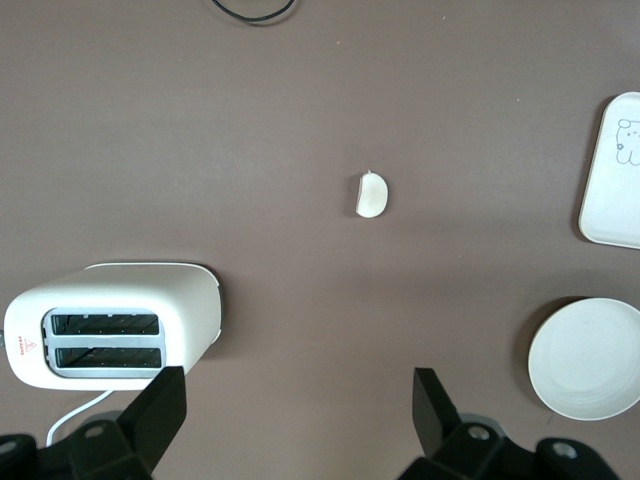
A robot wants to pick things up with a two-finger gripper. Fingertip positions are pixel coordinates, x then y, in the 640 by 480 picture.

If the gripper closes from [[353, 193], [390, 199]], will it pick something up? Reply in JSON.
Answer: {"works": true}

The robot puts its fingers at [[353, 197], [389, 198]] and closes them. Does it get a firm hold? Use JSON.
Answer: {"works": true}

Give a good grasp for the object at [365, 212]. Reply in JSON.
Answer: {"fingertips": [[351, 193], [392, 198]]}

